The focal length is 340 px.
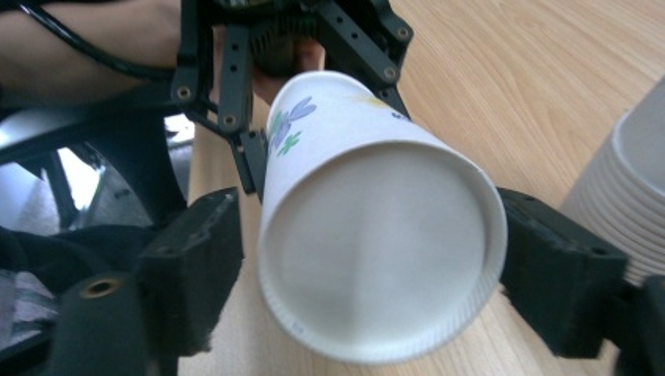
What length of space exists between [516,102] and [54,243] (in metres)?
0.455

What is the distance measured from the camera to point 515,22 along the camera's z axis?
397mm

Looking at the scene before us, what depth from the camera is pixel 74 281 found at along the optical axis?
0.303 m

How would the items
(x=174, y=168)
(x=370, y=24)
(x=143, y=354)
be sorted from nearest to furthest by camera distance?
(x=143, y=354) → (x=370, y=24) → (x=174, y=168)

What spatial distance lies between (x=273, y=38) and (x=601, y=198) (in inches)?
6.86

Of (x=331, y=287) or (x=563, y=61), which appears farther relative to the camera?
(x=563, y=61)

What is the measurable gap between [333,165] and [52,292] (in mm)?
339

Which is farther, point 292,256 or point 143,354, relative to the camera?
point 292,256

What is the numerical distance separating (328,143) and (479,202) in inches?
1.27

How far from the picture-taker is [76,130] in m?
0.388

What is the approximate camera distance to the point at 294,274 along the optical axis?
8.1cm

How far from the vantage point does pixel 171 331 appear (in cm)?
6.6

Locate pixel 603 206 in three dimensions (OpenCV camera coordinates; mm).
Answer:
(130, 9, 162)

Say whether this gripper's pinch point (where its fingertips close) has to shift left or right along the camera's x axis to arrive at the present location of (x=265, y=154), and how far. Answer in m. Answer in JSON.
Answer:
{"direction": "left", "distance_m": 0.035}

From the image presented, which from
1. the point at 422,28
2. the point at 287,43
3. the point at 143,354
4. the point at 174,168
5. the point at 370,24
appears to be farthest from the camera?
the point at 174,168

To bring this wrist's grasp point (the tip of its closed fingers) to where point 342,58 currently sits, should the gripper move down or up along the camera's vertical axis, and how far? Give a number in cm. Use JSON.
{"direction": "up", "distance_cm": 6.6}

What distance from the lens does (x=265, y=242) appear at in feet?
0.251

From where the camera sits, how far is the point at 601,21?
14.68 inches

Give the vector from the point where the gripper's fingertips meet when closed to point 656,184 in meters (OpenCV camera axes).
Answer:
(0.121, -0.008, 0.023)

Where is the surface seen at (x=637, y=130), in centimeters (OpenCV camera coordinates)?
(12.8, -2.4, 14.2)

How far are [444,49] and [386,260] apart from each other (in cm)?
36.7

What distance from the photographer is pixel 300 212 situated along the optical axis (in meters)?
0.075

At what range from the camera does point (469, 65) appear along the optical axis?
0.361 m

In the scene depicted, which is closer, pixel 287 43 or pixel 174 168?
pixel 287 43

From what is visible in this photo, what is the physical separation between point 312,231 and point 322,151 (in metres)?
0.023

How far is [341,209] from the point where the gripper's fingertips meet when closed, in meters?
0.036

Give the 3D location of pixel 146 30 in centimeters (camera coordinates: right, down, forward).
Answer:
(-13.6, -11.5, 24.8)
